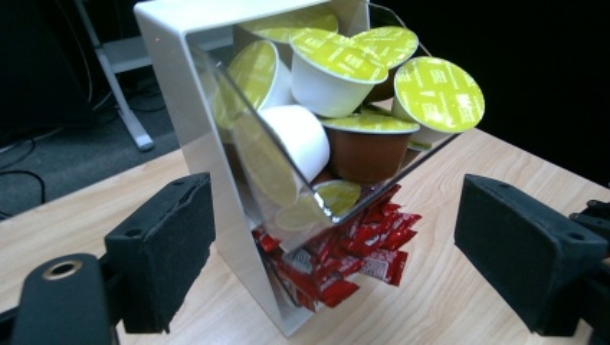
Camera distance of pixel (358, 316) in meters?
about 0.298 m
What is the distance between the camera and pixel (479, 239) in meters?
about 0.086 m
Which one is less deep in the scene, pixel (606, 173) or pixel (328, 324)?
pixel (328, 324)
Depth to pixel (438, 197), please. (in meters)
about 0.414 m
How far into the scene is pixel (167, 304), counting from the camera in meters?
about 0.071 m
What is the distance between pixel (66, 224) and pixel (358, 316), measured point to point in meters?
about 0.357 m
